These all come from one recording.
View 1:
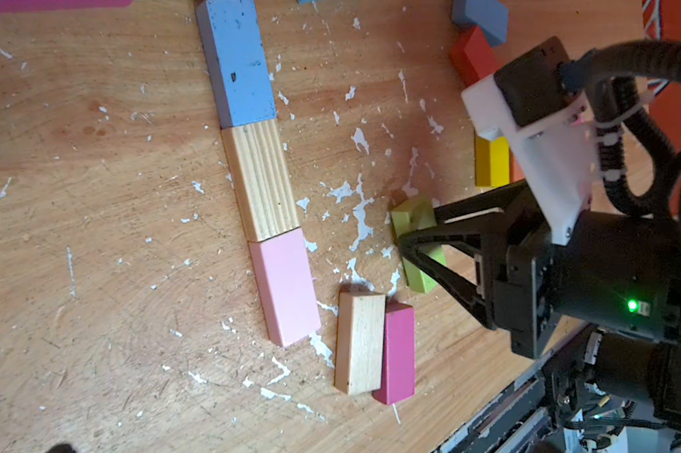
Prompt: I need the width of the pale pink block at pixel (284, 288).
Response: 3.2 centimetres

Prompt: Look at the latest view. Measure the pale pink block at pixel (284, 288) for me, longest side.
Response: 6.0 centimetres

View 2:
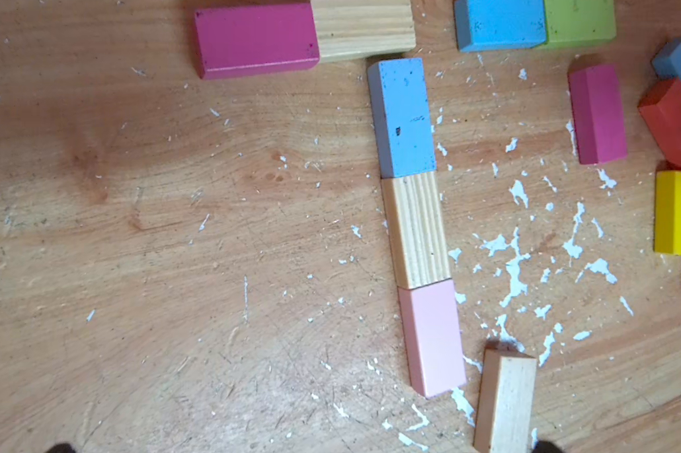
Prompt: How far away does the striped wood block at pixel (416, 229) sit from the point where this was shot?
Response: 25.1 centimetres

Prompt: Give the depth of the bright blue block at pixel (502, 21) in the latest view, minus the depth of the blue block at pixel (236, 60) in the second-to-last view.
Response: 3.7 centimetres

